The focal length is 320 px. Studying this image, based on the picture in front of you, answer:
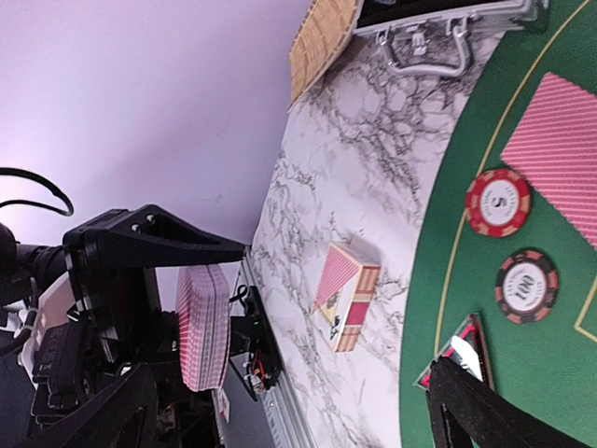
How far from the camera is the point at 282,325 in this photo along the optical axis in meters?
0.456

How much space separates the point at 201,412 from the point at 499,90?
3.199 meters

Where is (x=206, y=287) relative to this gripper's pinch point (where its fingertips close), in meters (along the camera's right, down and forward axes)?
(-0.040, -0.021, 0.049)

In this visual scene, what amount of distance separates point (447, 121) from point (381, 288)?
148 millimetres

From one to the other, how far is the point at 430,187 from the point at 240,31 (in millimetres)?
443

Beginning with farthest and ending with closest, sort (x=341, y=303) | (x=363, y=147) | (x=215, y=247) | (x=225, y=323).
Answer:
(x=363, y=147) → (x=341, y=303) → (x=215, y=247) → (x=225, y=323)

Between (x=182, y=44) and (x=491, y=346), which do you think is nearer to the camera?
(x=491, y=346)

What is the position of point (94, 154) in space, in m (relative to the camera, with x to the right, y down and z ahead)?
(-0.360, -0.123, 0.506)

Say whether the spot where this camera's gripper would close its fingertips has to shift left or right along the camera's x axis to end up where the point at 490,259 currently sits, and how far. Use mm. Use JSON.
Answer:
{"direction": "right", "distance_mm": 119}

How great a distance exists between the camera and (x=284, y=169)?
0.530 meters

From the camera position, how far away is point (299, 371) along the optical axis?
38.1cm

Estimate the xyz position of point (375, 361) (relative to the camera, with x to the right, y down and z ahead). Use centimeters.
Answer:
(7.4, 12.2, 25.5)

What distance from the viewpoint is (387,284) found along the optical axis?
0.851 feet

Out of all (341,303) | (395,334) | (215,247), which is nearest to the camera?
(215,247)

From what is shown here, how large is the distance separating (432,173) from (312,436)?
12.53 inches

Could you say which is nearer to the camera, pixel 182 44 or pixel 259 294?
pixel 182 44

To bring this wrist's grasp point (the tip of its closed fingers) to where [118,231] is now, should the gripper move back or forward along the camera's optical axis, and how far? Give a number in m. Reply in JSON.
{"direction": "forward", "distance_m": 0.058}

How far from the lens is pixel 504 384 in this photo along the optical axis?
139 millimetres

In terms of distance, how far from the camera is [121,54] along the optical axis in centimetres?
44.1

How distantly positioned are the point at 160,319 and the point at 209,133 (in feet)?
1.391

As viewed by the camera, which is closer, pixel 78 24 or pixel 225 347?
pixel 225 347

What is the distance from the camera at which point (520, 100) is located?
152 millimetres

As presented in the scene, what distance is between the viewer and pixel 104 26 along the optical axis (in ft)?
1.334

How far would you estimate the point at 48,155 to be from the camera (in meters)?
0.472

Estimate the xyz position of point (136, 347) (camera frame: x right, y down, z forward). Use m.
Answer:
(-0.102, 0.083, 0.184)

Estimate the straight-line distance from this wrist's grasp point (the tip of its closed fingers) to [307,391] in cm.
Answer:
30.5

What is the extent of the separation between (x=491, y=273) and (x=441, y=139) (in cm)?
10.7
